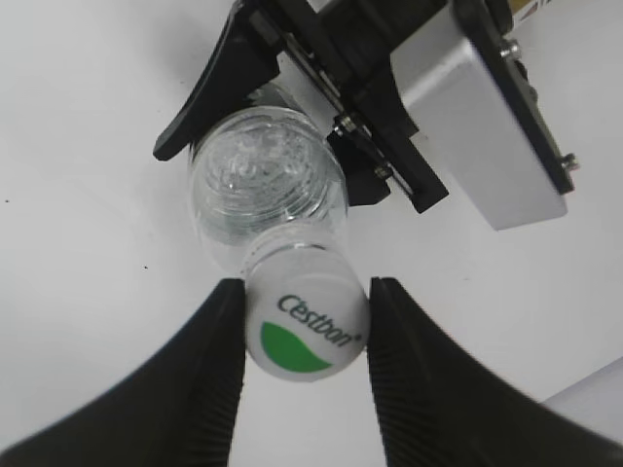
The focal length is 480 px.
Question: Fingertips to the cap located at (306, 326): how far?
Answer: Roughly 0.3 cm

